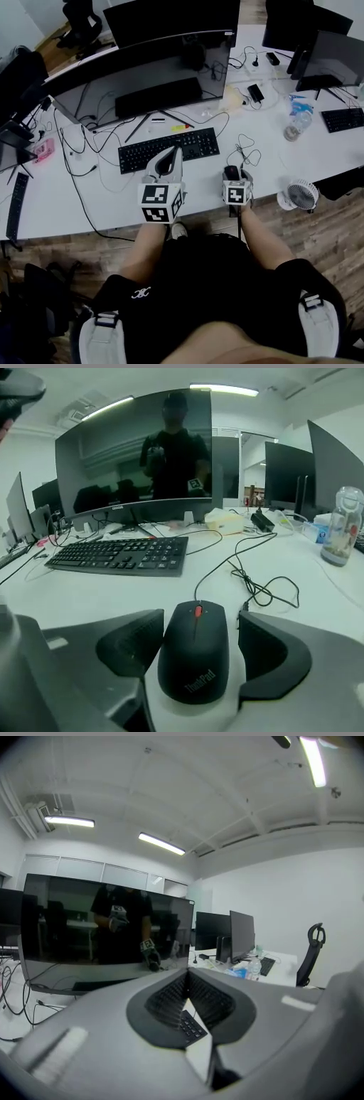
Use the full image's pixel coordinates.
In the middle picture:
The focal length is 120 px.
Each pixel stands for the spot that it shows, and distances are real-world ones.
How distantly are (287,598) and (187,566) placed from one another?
17.6cm

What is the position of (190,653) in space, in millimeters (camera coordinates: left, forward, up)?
(-3, 61, -66)

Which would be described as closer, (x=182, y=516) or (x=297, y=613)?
(x=297, y=613)

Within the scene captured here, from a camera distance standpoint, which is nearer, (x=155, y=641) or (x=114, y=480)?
(x=155, y=641)

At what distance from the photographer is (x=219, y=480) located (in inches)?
17.15

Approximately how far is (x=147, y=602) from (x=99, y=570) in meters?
0.14

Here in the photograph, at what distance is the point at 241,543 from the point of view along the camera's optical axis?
0.30 meters

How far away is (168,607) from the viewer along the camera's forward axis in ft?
0.48

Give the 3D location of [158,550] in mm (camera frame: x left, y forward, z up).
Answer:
(48, 247, -1)

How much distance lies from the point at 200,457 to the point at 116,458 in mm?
257

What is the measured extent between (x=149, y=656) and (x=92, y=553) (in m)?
0.29

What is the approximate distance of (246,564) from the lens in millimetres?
211

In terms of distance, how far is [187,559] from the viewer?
0.807 feet

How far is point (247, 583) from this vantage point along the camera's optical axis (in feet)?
0.53

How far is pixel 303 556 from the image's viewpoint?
0.670 ft

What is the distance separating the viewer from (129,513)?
0.51 m

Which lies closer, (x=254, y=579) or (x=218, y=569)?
(x=254, y=579)

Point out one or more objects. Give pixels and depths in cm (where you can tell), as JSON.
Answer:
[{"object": "slack cable", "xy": [263, 585]}, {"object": "mouse", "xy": [194, 664], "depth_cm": 5.6}, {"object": "keyboard", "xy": [120, 553], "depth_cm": 25.3}, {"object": "monitor", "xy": [144, 449], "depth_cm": 28.9}]
